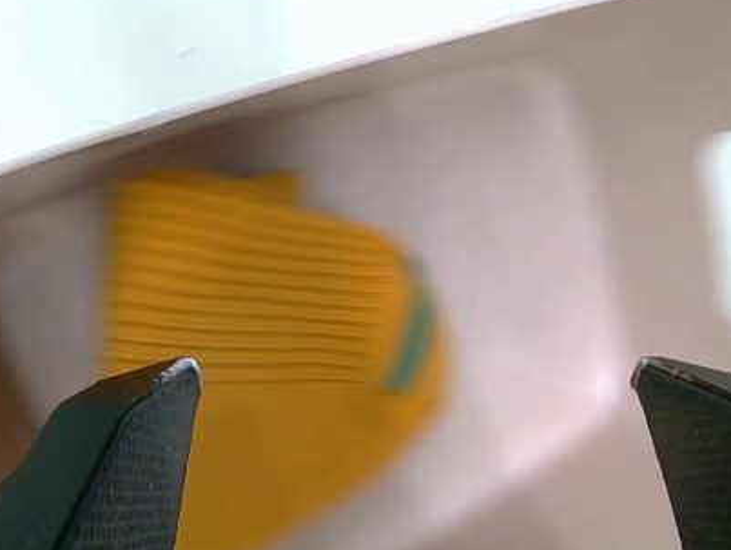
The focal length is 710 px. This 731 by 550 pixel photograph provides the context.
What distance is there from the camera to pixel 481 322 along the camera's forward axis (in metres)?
0.26

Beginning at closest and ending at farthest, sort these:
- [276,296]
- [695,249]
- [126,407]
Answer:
1. [126,407]
2. [276,296]
3. [695,249]

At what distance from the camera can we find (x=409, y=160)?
0.762 feet

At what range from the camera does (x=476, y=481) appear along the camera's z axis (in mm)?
260

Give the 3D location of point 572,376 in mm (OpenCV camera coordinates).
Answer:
(82, 41, 281)

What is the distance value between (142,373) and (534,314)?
201mm

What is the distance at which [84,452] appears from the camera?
0.219ft

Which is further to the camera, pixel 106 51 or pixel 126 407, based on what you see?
pixel 106 51

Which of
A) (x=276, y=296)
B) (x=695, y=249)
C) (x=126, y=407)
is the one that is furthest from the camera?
(x=695, y=249)

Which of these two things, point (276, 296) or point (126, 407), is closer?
point (126, 407)

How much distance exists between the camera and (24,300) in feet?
0.60

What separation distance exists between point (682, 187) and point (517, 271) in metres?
0.06

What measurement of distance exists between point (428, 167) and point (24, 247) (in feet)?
0.41

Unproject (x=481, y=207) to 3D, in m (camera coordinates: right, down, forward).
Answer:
(0.040, -0.023, 0.249)

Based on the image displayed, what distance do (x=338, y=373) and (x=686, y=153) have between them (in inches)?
5.38

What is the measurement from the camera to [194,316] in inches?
6.59

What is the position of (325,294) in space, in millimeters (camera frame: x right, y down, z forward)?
(-11, 6, 185)

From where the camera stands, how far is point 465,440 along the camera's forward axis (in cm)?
26.1

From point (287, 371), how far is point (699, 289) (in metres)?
0.15

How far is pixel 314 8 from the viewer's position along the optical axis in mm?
215

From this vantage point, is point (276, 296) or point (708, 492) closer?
point (708, 492)

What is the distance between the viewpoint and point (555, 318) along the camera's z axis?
0.27 metres

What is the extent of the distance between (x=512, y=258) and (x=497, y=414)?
59mm
